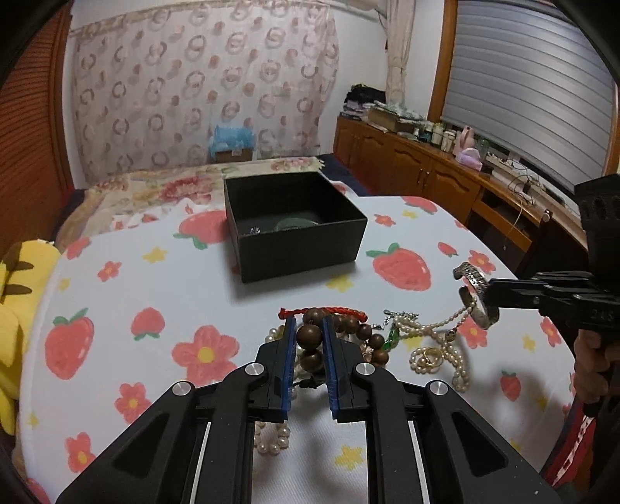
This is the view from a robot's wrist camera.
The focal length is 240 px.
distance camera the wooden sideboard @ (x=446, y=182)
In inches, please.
approximately 46.4 inches
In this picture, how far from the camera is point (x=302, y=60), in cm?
approximately 146.5 centimetres
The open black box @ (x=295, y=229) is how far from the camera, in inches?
approximately 8.0 inches
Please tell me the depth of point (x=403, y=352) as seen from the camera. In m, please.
approximately 0.186 metres
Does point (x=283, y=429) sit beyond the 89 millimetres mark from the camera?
yes
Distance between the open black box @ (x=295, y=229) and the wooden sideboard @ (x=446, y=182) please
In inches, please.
approximately 53.1 inches
